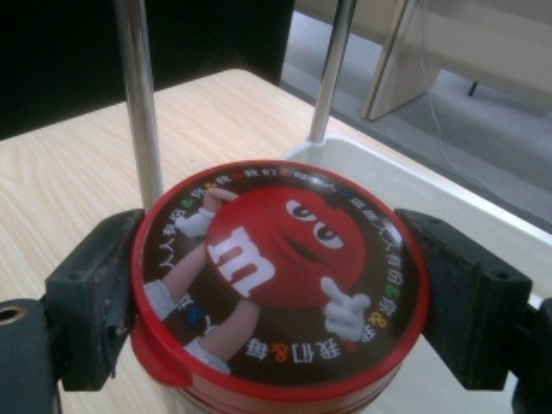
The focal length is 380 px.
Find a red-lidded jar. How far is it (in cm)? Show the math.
Location: (282, 275)
Endpoints: (133, 286), (426, 286)
Size in the image = 426 - 133 = 293 px
True size ~ 6.3 cm
Depth = focal length * true size / size in the image = 380 * 6.3 / 293 = 8.2 cm
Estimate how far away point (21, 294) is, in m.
0.28
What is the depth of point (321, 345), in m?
0.07
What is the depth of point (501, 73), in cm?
141.6
